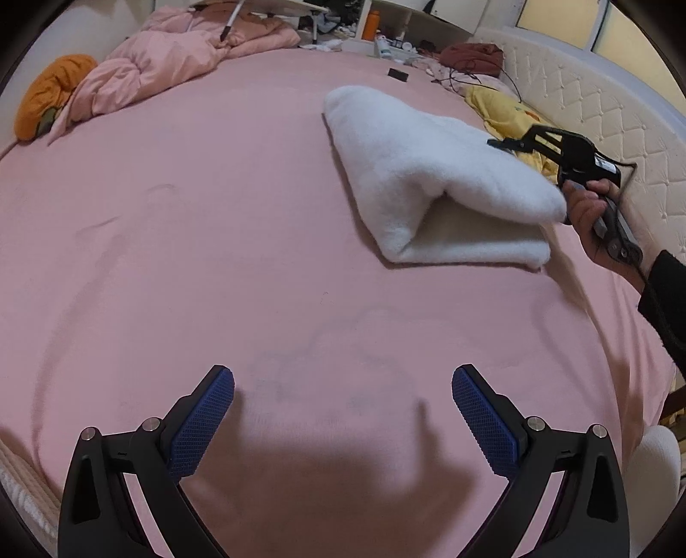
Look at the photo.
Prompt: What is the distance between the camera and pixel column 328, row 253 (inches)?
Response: 7.6

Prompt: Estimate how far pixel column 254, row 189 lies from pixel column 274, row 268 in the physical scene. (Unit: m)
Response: 0.093

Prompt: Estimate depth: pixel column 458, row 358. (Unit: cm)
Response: 16.6

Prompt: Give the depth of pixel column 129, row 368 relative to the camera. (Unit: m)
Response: 0.117

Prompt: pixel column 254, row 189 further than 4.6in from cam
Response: yes

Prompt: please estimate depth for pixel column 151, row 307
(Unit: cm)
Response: 14.1

